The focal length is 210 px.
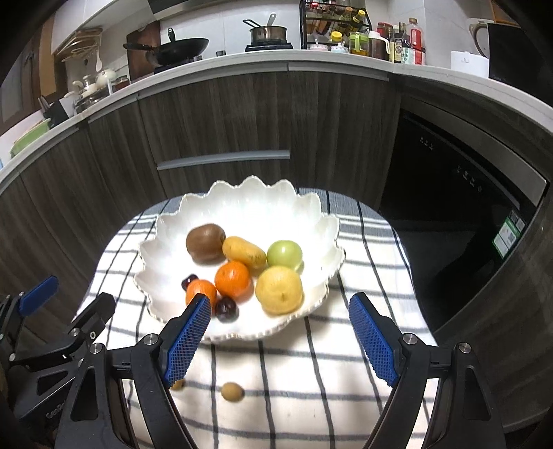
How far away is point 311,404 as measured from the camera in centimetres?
17.4

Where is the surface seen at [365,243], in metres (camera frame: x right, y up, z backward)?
(0.145, -0.010, -0.339)

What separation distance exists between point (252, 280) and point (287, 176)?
2.062ft

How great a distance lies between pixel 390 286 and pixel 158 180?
3.173 ft

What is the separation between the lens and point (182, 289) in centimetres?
27.6

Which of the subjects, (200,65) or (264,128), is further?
(264,128)

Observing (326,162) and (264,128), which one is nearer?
(264,128)

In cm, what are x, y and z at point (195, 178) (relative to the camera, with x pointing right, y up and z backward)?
(-36.1, 25.6, -83.8)

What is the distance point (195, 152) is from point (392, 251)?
778 millimetres

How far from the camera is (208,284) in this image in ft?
0.795

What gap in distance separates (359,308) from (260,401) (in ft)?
0.564

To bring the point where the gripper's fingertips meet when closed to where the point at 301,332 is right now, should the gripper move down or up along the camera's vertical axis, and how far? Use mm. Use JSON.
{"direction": "down", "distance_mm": 79}

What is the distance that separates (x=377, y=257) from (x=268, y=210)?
0.655 feet

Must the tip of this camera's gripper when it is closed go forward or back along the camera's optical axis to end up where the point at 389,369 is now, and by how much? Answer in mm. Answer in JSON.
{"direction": "back", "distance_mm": 67}

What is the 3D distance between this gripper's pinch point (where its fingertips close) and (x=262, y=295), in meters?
0.097

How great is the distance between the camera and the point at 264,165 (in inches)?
31.41

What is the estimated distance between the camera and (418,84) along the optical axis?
408mm

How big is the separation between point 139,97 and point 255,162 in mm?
567

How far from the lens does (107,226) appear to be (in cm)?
87.0

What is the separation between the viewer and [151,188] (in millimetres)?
868

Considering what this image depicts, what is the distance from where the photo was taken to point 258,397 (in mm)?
183

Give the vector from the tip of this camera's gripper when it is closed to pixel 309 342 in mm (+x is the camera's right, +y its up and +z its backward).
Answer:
(35, -87, -101)

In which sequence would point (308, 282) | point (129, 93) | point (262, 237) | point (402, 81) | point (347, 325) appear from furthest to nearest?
point (129, 93)
point (402, 81)
point (262, 237)
point (308, 282)
point (347, 325)

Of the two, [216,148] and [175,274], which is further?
[216,148]

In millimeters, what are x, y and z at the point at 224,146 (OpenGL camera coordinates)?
(-213, 352, -747)

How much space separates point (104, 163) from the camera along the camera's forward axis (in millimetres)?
742

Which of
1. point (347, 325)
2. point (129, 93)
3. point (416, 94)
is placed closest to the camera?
point (347, 325)
